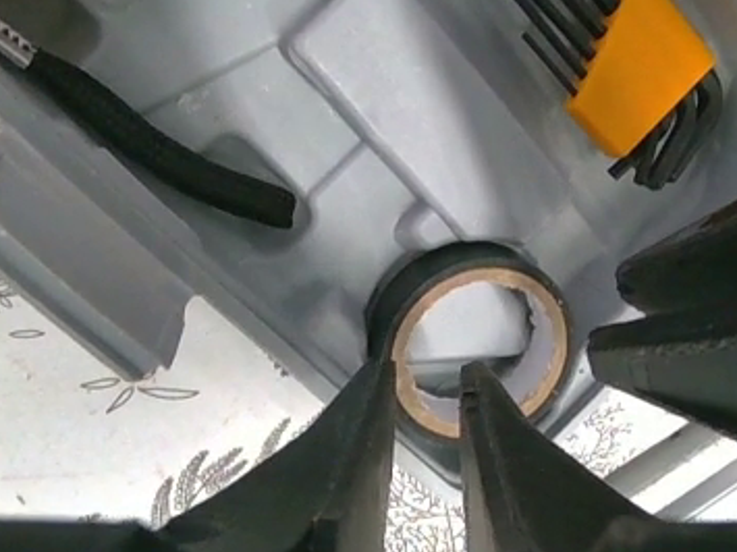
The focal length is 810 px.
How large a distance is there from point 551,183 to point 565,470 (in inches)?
3.31

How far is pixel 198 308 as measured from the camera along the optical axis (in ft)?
0.56

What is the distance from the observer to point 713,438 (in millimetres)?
218

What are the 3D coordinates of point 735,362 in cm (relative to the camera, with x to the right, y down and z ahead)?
(5.4, 1.3, 11.5)

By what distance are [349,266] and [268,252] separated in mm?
17

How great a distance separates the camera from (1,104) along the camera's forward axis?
128mm

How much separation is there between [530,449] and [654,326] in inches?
1.71

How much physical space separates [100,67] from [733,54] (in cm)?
13.2

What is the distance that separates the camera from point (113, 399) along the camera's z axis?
0.17 meters

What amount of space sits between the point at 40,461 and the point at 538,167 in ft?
0.39

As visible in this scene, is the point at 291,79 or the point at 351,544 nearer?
the point at 351,544

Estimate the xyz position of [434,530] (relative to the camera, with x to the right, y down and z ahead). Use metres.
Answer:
(0.017, 0.064, 0.201)

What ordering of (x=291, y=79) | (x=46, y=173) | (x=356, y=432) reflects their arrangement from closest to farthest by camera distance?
(x=356, y=432) < (x=46, y=173) < (x=291, y=79)

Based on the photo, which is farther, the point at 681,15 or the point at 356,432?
the point at 681,15

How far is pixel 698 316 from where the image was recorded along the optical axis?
0.394 feet

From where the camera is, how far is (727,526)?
33mm

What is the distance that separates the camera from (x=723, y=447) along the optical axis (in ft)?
0.72

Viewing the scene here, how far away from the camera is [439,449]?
170 millimetres

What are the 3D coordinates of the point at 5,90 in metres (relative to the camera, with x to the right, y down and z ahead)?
(-0.055, -0.028, 0.128)

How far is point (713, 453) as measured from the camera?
0.22m

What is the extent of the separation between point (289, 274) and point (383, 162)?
2.9 centimetres

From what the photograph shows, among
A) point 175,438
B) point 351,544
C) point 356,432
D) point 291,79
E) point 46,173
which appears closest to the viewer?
point 351,544

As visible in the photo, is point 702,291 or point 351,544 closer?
point 351,544
